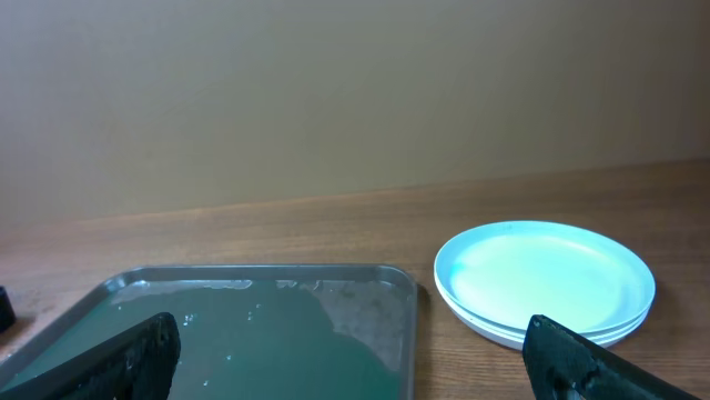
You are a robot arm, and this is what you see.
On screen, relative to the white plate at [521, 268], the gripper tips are lower.
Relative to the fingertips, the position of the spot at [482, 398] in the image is lower.
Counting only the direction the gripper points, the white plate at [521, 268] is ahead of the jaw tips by 0.243 meters.
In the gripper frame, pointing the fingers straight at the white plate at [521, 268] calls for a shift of 0.178 meters to the right and 0.152 meters down.
